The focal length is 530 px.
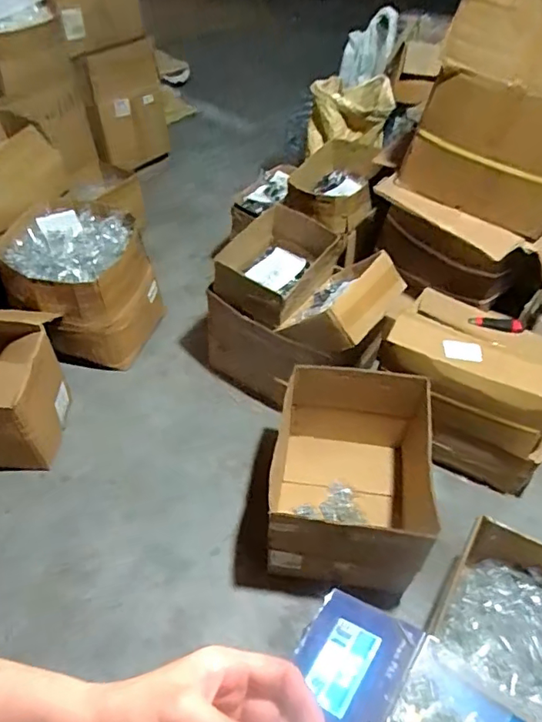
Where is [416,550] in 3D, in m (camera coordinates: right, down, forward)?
(0.313, 0.416, 1.121)

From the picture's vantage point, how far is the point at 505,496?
4.838 ft

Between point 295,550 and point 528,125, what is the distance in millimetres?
1092

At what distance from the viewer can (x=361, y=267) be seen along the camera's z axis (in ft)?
4.928

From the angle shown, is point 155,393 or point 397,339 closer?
point 397,339

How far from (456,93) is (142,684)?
1.340 meters

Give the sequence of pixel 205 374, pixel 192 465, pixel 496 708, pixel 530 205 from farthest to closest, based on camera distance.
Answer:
pixel 205 374, pixel 192 465, pixel 530 205, pixel 496 708

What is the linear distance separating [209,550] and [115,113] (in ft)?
5.360

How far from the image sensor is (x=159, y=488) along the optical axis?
1450mm

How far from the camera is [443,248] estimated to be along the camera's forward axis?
4.975ft

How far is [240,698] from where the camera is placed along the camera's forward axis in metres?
0.312

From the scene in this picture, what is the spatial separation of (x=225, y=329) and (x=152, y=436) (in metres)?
0.392

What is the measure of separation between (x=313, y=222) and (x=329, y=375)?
456 millimetres

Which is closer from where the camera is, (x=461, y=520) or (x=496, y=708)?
(x=496, y=708)

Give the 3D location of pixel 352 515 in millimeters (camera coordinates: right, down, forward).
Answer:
(218, 428, 1414)

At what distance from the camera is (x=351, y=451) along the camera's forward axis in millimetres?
1605

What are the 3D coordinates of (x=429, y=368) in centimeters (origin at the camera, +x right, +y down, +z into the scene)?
(39.8, 2.8, 136.4)

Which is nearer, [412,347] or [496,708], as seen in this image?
[496,708]

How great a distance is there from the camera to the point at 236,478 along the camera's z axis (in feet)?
4.888

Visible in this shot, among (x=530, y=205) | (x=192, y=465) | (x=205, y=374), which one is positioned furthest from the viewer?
(x=205, y=374)

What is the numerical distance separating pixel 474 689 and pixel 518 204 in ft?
3.610

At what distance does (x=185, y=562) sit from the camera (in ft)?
4.294

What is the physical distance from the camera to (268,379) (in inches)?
63.00
